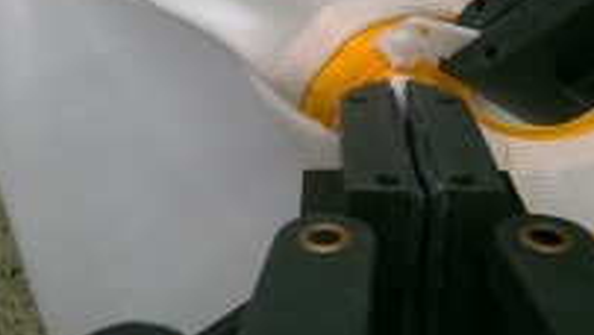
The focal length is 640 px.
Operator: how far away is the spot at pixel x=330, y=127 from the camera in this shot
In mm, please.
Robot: 113 millimetres
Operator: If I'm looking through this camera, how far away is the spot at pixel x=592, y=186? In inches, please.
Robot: 7.2 inches
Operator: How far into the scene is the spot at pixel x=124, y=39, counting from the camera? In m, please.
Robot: 0.240 metres
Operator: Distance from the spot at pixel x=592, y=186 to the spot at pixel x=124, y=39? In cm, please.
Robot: 17.0 centimetres
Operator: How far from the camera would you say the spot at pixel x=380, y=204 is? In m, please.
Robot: 0.077 metres
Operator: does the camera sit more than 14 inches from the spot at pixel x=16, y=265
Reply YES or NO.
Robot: NO
